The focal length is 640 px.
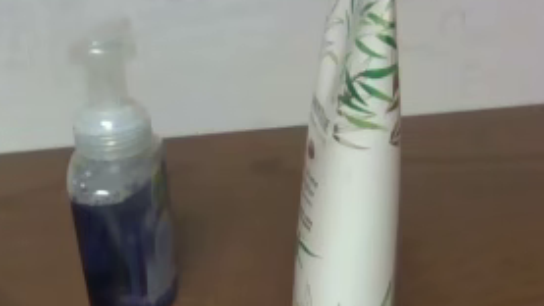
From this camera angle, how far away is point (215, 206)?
1.608 feet

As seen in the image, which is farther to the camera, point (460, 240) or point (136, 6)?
point (136, 6)

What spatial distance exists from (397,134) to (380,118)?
1.3 cm

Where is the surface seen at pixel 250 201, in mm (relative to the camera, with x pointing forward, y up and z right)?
(500, -38, -18)

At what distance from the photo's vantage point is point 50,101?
1.831 ft

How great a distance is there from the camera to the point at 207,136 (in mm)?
608

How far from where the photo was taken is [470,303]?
15.35 inches

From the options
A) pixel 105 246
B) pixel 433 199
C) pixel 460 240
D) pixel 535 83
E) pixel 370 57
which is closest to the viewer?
pixel 370 57

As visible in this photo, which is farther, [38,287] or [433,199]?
[433,199]

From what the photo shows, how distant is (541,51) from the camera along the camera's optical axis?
2.072ft

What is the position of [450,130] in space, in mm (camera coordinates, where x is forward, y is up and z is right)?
(613, 18, 154)

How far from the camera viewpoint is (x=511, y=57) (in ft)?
2.063

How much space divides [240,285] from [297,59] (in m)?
0.251

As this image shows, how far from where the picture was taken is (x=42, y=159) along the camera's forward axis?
1.866 ft

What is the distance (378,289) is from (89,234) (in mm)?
147

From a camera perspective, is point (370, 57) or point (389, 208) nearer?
point (370, 57)

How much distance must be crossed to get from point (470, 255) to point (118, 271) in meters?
0.230

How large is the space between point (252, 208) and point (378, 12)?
0.253m

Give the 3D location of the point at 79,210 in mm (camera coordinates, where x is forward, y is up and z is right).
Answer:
(320, -30, -100)

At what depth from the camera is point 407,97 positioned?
0.626m

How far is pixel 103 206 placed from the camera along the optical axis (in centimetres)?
31.6

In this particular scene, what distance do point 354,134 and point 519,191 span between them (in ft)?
0.936

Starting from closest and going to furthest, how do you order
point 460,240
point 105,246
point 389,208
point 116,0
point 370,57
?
point 370,57, point 389,208, point 105,246, point 460,240, point 116,0
